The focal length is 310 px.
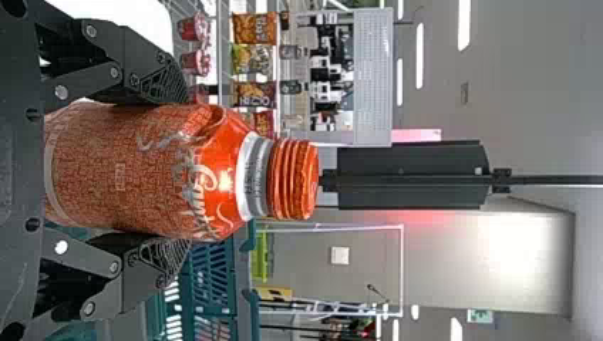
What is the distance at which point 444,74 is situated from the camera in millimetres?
4622

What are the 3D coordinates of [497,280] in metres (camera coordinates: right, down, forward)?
(1.357, 0.775, 2.119)

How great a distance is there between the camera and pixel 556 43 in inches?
94.29

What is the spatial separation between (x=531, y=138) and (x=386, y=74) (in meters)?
1.867

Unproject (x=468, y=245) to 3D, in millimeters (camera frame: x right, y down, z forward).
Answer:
(1167, 531, 2140)

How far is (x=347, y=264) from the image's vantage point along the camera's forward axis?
227.6 centimetres

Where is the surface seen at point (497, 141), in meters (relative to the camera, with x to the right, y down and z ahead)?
(1.989, -0.285, 3.112)

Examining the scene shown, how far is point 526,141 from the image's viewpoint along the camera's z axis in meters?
2.653

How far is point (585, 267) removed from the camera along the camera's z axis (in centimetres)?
195.3

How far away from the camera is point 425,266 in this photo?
7.201ft

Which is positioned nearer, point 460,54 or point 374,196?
point 374,196

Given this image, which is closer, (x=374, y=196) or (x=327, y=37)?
(x=374, y=196)

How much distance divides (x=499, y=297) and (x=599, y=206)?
0.836 metres

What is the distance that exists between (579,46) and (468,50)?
5.956ft

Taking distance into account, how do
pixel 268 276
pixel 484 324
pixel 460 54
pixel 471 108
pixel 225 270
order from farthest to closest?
pixel 460 54 → pixel 471 108 → pixel 484 324 → pixel 268 276 → pixel 225 270

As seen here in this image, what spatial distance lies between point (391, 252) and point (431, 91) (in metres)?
3.781

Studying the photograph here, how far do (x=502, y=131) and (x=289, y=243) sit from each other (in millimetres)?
2392

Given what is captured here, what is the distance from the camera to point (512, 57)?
9.678 ft

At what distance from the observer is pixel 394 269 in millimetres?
2223

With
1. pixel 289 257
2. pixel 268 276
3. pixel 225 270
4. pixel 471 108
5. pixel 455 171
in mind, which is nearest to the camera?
pixel 225 270

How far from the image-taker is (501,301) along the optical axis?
2.119 m

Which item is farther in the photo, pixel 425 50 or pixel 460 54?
pixel 425 50

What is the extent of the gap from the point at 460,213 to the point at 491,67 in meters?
2.082
